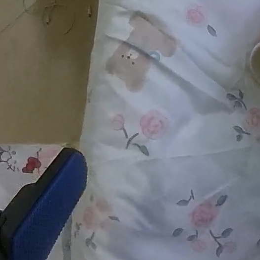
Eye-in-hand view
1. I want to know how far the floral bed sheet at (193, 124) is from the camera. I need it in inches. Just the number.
8.9
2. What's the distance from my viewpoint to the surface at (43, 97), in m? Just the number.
0.803
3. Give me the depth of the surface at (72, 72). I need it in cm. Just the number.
79.4
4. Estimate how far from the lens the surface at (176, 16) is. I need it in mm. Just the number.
232
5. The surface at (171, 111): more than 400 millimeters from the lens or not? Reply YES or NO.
NO
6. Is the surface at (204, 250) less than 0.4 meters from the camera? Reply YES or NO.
YES
